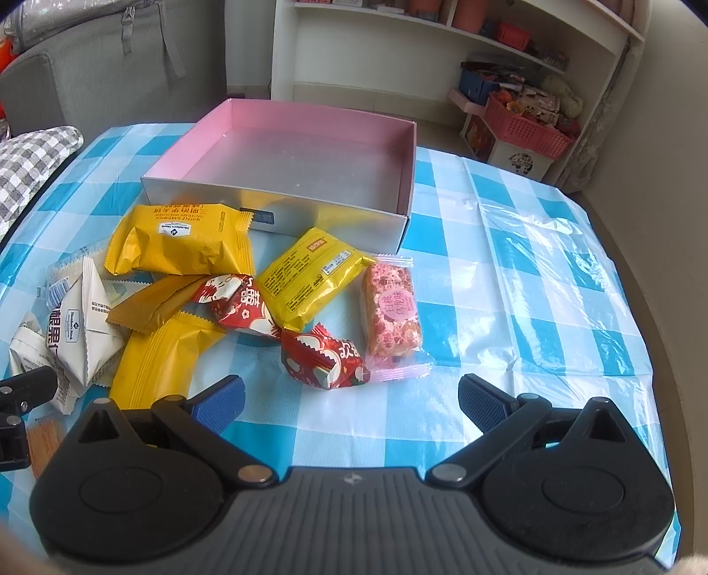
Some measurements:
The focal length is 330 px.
the spot at [366, 415] camera depth (cm): 20.0
the spot at [581, 239] camera depth (cm): 34.6
the spot at [324, 314] camera depth (cm): 23.6
the spot at [388, 90] camera depth (cm): 109.1
the spot at [94, 356] camera depth (cm): 14.4
